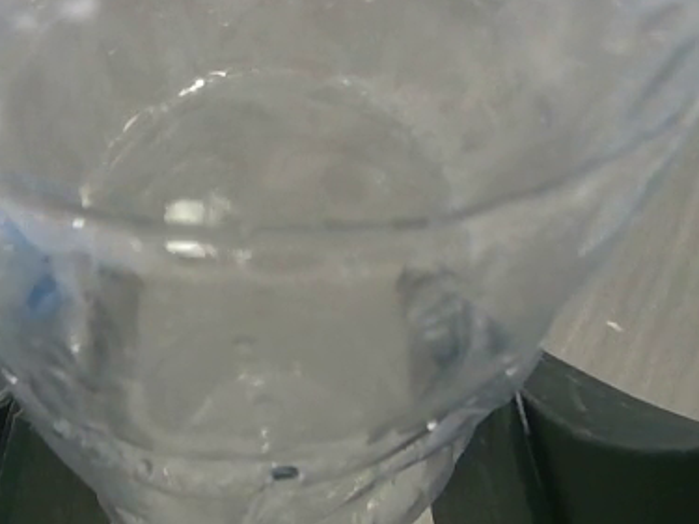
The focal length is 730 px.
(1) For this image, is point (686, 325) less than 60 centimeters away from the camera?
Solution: yes
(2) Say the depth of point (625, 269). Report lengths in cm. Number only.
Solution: 49.5
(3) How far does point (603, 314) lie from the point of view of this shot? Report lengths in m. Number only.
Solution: 0.472
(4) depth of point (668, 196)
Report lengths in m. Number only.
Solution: 0.535
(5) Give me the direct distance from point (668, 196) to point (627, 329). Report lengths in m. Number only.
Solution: 0.124
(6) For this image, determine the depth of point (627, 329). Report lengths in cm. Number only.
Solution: 46.7
